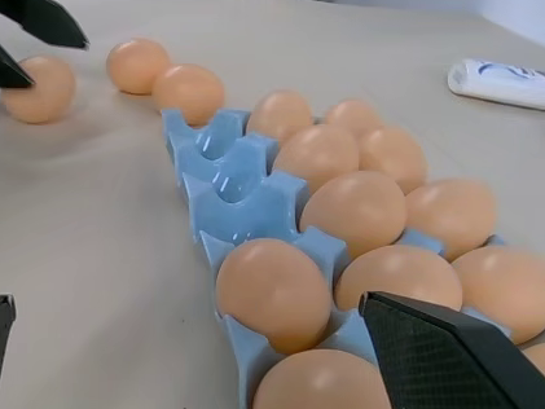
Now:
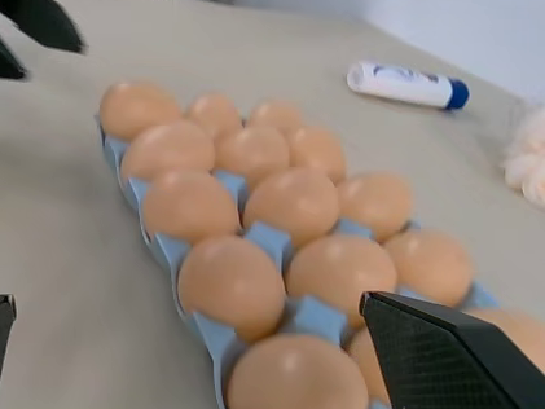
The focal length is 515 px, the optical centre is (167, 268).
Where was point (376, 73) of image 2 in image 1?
[481, 72]
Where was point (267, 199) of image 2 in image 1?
[325, 204]
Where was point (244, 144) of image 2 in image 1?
[309, 144]
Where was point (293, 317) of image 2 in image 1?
[335, 331]
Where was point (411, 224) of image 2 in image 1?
[492, 239]
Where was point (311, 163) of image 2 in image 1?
[383, 167]
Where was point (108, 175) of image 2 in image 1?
[169, 172]
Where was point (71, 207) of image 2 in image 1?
[127, 203]
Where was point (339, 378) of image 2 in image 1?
[374, 402]
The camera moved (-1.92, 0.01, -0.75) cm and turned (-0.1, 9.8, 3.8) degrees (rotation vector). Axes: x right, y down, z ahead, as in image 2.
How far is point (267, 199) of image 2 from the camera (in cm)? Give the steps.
Same point in image 1: (325, 204)
Lens distortion: small
Corrected for the turn = (325, 204) rotated by (0.1, -9.8, -3.8) degrees = (228, 198)
Shift in x = 228 − 267 = -39 px
Pixels from centre = 228 − 167 = 61 px
Depth = (focal length × move right − pixels from centre × move ahead) ÷ shift = (515 × (-1.92) − 61 × (-0.75)) ÷ (-39) = (-988.8 − (-45.75)) ÷ (-39) = -943.05 ÷ (-39) = 24.2 cm
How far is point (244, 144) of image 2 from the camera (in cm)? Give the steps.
Same point in image 1: (309, 144)
Lens distortion: small
Corrected for the turn = (309, 144) rotated by (0.1, -9.8, -3.8) degrees = (210, 141)
Shift in x = 210 − 244 = -34 px
Pixels from centre = 210 − 167 = 43 px
Depth = (focal length × move right − pixels from centre × move ahead) ÷ shift = (515 × (-1.92) − 43 × (-0.75)) ÷ (-34) = (-988.8 − (-32.25)) ÷ (-34) = -956.55 ÷ (-34) = 28.1 cm
